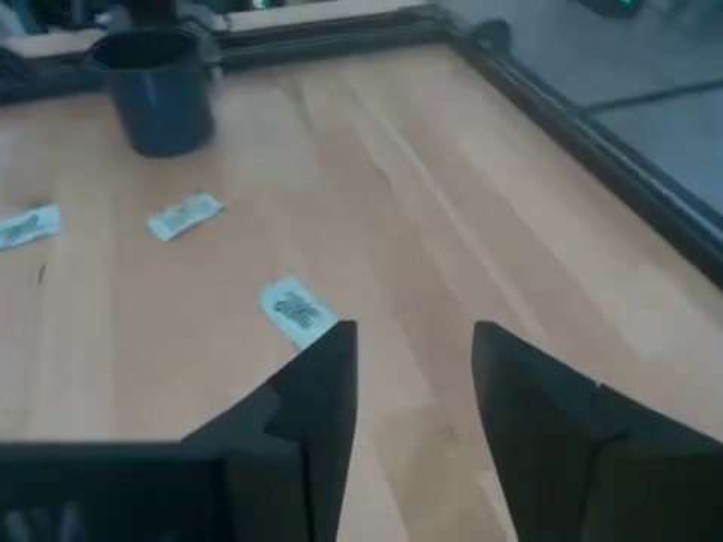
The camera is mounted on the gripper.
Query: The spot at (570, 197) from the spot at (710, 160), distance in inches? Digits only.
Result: 86.5
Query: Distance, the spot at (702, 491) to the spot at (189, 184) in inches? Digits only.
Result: 18.2
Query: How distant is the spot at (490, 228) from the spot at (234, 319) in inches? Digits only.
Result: 8.7
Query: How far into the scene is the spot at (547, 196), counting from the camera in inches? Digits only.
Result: 17.5
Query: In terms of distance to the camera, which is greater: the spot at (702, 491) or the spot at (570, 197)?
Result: spot at (570, 197)
